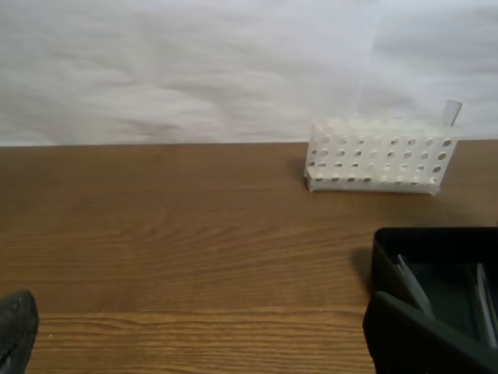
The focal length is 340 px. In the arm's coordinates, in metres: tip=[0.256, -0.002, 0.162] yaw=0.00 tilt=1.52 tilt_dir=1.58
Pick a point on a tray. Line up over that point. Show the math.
Tray: at (413, 249)
Spot straight below the gripper: below the picture
Gap right in the picture ≈ 0.211 m
Gap up in the picture ≈ 0.206 m
Picture right, in the arm's axes = (cos(yaw), sin(yaw)) = (cos(0.00), sin(0.00)) = (1.000, 0.000)
Picture up, in the arm's axes = (-sin(yaw), cos(yaw)) = (0.000, 1.000)
Move = gap right × picture right + gap up × picture up = 0.211 × (1.000, 0.000) + 0.206 × (0.000, 1.000) = (0.211, 0.206) m
Goal = tip + move = (0.256, -0.002) + (0.211, 0.206) = (0.467, 0.204) m
Distance to move = √(0.211² + 0.206²) = 0.295 m
Lined up before the move (within 0.02 m)? 0.295 ≥ 0.02, so no
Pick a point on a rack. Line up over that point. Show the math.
Rack: at (379, 156)
Spot straight below the gripper: below the picture
Gap right in the picture ≈ 0.230 m
Gap up in the picture ≈ 0.355 m
Picture right, in the arm's axes = (cos(yaw), sin(yaw)) = (cos(0.00), sin(0.00)) = (1.000, 0.000)
Picture up, in the arm's axes = (-sin(yaw), cos(yaw)) = (0.000, 1.000)
Move = gap right × picture right + gap up × picture up = 0.230 × (1.000, 0.000) + 0.355 × (0.000, 1.000) = (0.230, 0.355) m
Goal = tip + move = (0.256, -0.002) + (0.230, 0.355) = (0.486, 0.353) m
Distance to move = √(0.230² + 0.355²) = 0.423 m
Lined up before the move (within 0.02 m)? 0.423 ≥ 0.02, so no
